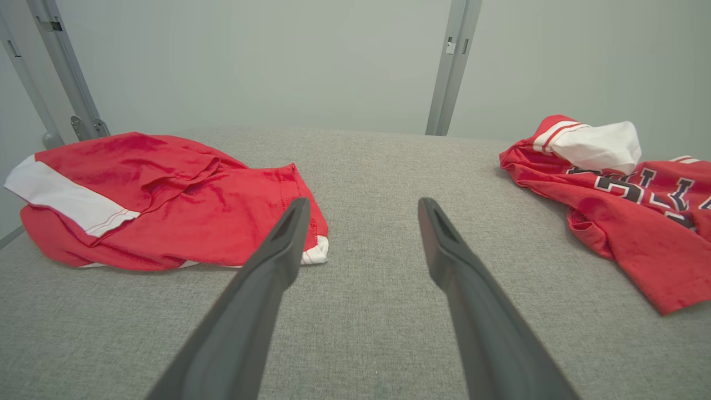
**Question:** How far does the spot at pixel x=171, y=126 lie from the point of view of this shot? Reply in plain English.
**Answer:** It's 785 mm away.

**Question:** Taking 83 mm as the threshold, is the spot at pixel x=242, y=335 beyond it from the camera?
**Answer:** No

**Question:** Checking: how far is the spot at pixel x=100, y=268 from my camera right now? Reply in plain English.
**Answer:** Close to 209 mm.

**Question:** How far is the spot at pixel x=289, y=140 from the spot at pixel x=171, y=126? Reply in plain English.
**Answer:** It comes to 583 mm.

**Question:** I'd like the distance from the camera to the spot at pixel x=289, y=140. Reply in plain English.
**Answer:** About 415 mm from the camera.

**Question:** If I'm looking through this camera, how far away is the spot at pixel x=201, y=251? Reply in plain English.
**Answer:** Roughly 213 mm from the viewpoint.

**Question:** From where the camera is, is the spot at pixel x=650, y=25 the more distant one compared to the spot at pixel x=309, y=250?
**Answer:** Yes

